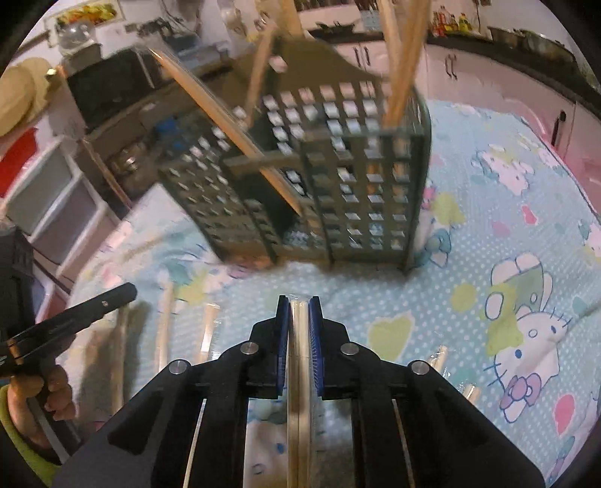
Could you check which is nearer to the camera, pixel <215, 387> or pixel <458, 219>? Answer: Pixel <215, 387>.
Between pixel <120, 128> and pixel <408, 273>, which is further from where the shot was taken? Answer: Pixel <120, 128> is deeper.
Give the 3D distance separating pixel <401, 286> and pixel <399, 301>. Answer: Estimated: 1.2 centimeters.
